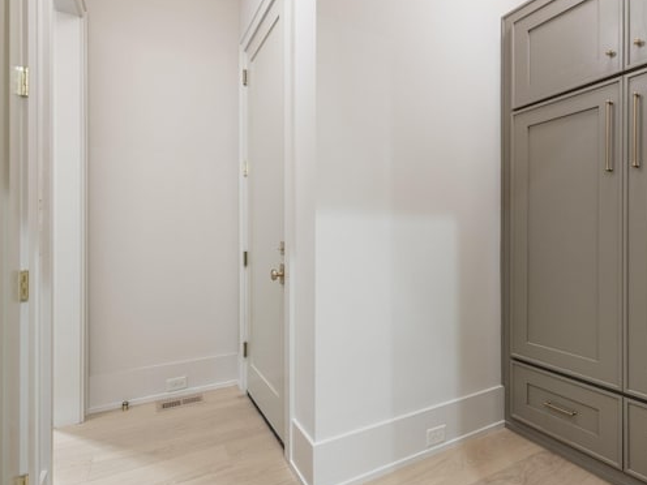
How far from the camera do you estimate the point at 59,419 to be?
7.14 ft

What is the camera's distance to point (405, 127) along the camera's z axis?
5.65ft

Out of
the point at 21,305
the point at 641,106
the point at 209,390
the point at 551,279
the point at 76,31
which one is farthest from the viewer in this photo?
the point at 209,390

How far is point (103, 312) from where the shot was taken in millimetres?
2377

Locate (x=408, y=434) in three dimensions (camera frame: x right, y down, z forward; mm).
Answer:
(399, 894, 1752)

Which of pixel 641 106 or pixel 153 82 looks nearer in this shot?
pixel 641 106

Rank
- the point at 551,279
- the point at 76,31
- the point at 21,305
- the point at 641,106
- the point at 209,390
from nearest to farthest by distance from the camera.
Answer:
the point at 21,305 < the point at 641,106 < the point at 551,279 < the point at 76,31 < the point at 209,390

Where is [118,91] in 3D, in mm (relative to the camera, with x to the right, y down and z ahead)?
(-1250, -921, 2364)

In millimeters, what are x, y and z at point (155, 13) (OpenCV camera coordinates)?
(-1059, -1453, 2436)

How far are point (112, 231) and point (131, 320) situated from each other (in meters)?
0.56

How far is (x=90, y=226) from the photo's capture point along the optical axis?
2.33 meters

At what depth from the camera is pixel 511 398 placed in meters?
2.00

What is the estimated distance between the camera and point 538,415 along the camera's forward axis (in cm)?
187

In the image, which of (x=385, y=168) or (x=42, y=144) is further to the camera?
(x=385, y=168)

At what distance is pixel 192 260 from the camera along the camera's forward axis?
2.59 m

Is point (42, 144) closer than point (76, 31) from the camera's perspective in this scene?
Yes

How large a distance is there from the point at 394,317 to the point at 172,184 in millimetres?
1694

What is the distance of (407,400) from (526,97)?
5.32 feet

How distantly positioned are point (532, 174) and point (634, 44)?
2.09ft

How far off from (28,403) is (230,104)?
207cm

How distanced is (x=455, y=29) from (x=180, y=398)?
270cm

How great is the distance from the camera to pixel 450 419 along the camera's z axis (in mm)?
1871

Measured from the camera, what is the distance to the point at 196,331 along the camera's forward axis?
8.57 feet
